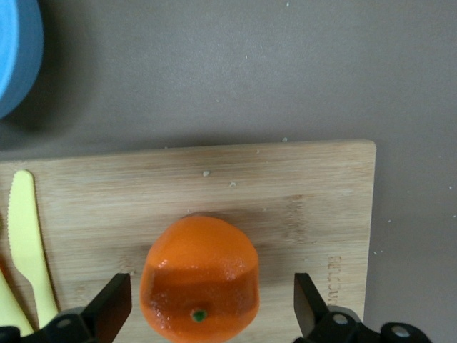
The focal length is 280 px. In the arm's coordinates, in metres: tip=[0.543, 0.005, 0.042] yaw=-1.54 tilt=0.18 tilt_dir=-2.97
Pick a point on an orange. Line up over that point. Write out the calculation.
Orange: pixel (198, 287)
Where the gripper would land: (213, 279)
Error right in the image ≈ -0.007 m
Error up in the image ≈ 0.011 m, after correcting for the viewing angle (in raw pixels, the point is below the landing spot)
Image right, in the arm's axes = (cos(yaw), sin(yaw)) = (cos(-1.54), sin(-1.54)) = (0.031, -1.000)
Image up, in the arm's axes = (-sin(yaw), cos(yaw)) = (1.000, 0.031)
Move = error right × image right + error up × image up = -0.007 × (0.031, -1.000) + 0.011 × (1.000, 0.031) = (0.011, 0.007) m
Target = tip + move = (0.543, 0.005) + (0.011, 0.007) = (0.554, 0.012) m
Length of the move = √(0.011² + 0.007²) = 0.013 m
Lined up to begin with (within 0.02 m)? 0.013 < 0.02, so yes
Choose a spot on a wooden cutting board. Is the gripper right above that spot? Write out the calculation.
Wooden cutting board: pixel (298, 196)
Where the gripper would land: (213, 279)
Error right in the image ≈ 0.058 m
Error up in the image ≈ 0.037 m
Image right, in the arm's axes = (cos(yaw), sin(yaw)) = (cos(-1.54), sin(-1.54)) = (0.031, -1.000)
Image up, in the arm's axes = (-sin(yaw), cos(yaw)) = (1.000, 0.031)
Move = error right × image right + error up × image up = 0.058 × (0.031, -1.000) + 0.037 × (1.000, 0.031) = (0.039, -0.057) m
Target = tip + move = (0.543, 0.005) + (0.039, -0.057) = (0.582, -0.052) m
Length of the move = √(0.039² + (-0.057)²) = 0.069 m
Lined up (within 0.02 m)? 0.069 ≥ 0.02, so no
